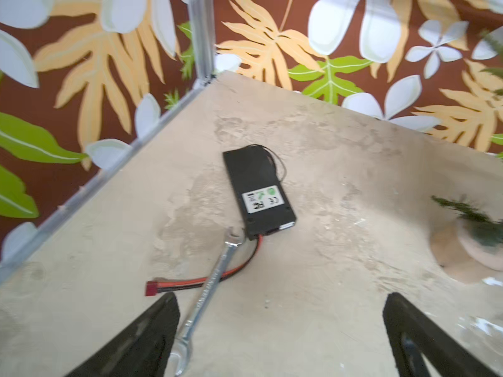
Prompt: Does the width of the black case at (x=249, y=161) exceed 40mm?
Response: Yes

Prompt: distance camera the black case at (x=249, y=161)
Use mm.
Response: About 326mm

